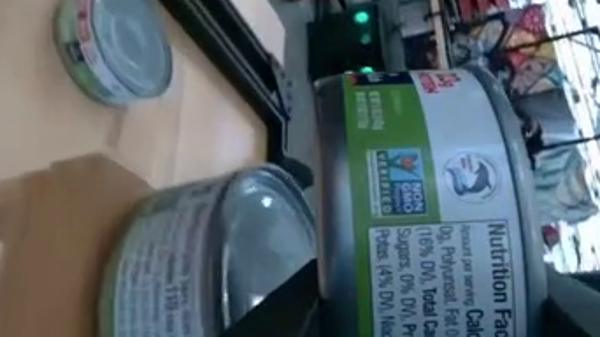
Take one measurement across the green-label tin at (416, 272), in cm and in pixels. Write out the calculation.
Physical span ≈ 3.2 cm
Edge pixels: (322, 282), (532, 262)
Span in the image = √((532 - 322)² + (282 - 262)²) = 211 px
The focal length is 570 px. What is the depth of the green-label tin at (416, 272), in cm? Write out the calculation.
Depth = focal length · physical span / span in the image = 570 · 3.2 / 211 = 8.6 cm
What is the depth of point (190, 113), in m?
0.521
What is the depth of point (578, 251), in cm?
429.6
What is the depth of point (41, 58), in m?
0.361
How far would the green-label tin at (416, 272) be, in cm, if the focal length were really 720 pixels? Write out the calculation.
Depth = focal length · physical span / span in the image = 720 · 3.2 / 211 = 10.9 cm
